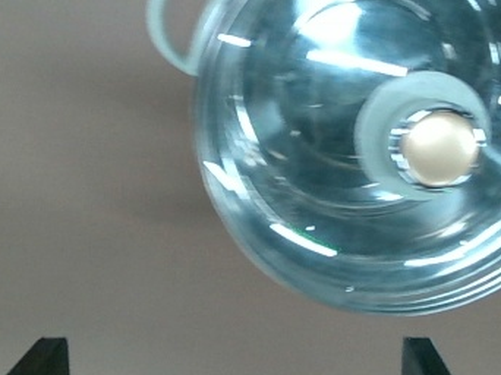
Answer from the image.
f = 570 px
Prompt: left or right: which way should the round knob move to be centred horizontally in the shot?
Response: Left

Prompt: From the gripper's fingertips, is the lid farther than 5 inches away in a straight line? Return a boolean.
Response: True

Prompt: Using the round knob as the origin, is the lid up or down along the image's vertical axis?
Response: Up

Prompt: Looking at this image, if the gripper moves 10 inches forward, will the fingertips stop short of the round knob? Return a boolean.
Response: False

